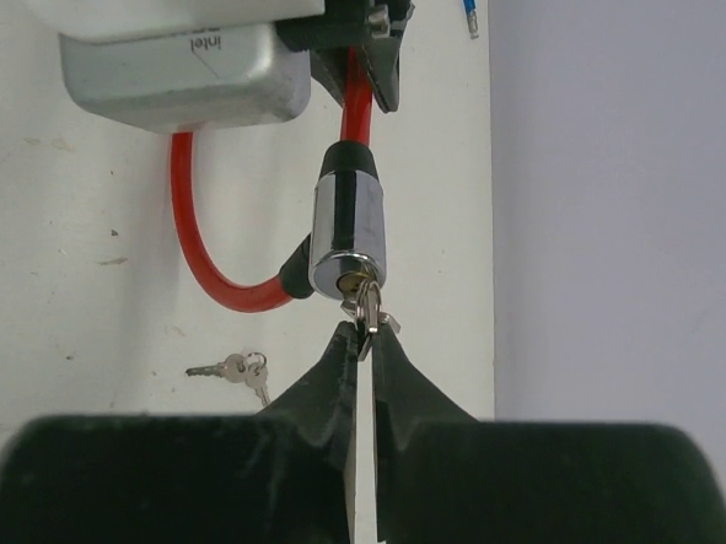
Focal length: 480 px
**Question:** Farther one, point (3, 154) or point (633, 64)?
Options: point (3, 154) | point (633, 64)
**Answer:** point (633, 64)

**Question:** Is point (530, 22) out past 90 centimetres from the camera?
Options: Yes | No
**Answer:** No

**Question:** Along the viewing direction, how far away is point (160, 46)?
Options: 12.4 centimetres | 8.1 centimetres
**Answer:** 8.1 centimetres

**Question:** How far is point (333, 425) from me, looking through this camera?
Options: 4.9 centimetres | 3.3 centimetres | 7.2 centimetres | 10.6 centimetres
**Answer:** 7.2 centimetres

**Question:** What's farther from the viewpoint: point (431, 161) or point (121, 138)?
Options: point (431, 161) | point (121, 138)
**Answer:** point (431, 161)

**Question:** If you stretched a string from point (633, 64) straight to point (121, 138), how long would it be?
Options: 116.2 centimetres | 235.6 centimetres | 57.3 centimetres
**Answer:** 57.3 centimetres

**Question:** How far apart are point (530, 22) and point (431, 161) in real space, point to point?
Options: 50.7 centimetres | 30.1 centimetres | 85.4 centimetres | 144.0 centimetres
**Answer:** 30.1 centimetres

